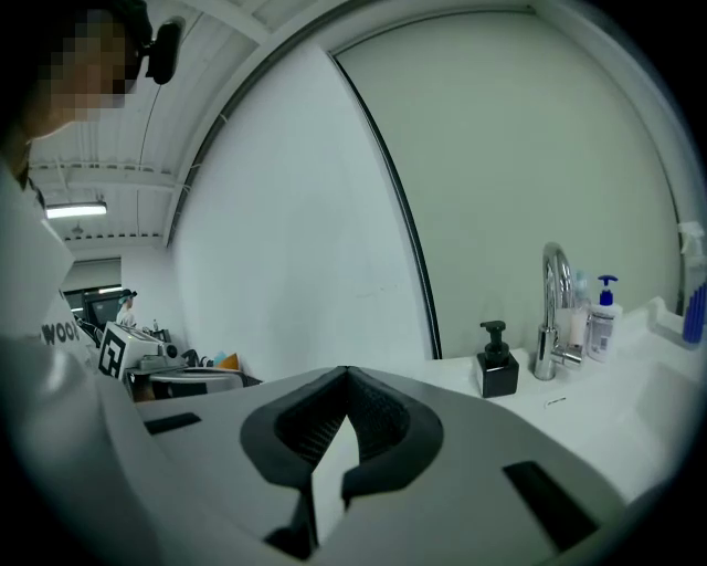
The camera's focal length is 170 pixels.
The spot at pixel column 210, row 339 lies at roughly 123.4 centimetres from the camera.
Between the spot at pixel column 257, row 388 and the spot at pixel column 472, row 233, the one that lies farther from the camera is the spot at pixel column 472, row 233.
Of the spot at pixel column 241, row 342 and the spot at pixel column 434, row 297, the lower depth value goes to the spot at pixel column 434, row 297.
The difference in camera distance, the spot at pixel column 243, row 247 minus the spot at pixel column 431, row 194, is 24.7 centimetres.
